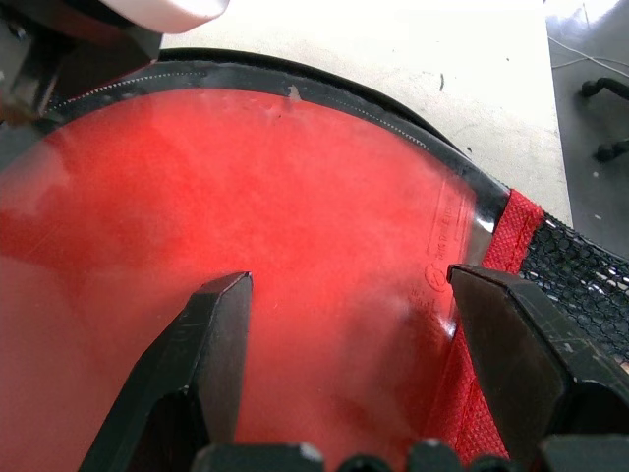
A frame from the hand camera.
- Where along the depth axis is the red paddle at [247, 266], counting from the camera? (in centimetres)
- 11.4 centimetres
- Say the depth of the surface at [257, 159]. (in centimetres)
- 12.9 centimetres
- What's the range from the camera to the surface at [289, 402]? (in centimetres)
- 9.7 centimetres
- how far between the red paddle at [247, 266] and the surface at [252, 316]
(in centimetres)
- 1.5 centimetres
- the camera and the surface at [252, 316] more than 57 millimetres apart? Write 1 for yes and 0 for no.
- 1
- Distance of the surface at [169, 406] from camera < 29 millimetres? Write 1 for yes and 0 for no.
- 0
